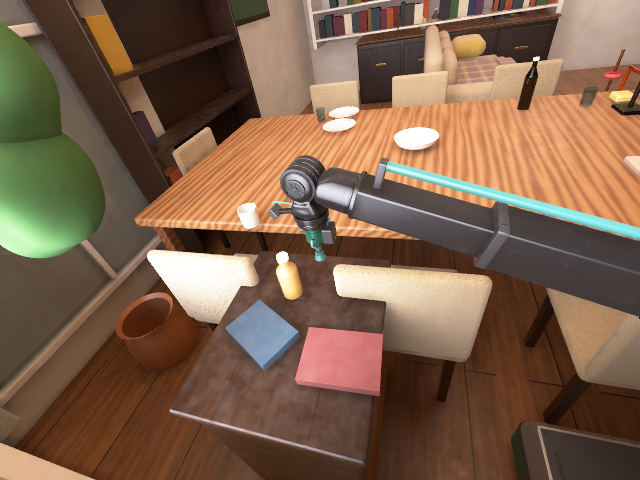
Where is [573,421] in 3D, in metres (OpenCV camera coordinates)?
(1.090, 0.781, 1.287)

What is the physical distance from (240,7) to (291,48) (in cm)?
152.2

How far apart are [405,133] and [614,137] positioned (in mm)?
1050

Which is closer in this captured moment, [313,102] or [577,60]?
[313,102]

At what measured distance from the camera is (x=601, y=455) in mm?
1000

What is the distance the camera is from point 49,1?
4.704ft

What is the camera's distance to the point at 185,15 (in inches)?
96.63

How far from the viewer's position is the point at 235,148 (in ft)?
7.42

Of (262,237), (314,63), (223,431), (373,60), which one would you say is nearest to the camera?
(223,431)

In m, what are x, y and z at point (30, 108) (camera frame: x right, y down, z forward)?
(-0.929, -0.422, 0.960)

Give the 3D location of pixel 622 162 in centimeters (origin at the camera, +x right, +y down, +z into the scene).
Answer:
(138.5, -35.5, 136.9)

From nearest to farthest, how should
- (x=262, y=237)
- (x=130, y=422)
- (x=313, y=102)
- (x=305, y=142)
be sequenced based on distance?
(x=130, y=422) → (x=305, y=142) → (x=262, y=237) → (x=313, y=102)

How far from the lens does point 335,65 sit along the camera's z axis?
5.49 meters

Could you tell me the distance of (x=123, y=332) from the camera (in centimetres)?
170.4

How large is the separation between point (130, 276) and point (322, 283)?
1.78m

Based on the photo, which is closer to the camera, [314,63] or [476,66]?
[476,66]

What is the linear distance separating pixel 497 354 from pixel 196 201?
1.83m

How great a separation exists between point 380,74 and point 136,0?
11.512 ft

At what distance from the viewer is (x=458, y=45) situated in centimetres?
376.1

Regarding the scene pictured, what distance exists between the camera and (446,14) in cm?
412.3

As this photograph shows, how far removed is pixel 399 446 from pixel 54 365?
1.94m

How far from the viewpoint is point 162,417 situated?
5.156ft

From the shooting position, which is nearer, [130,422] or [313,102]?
[130,422]
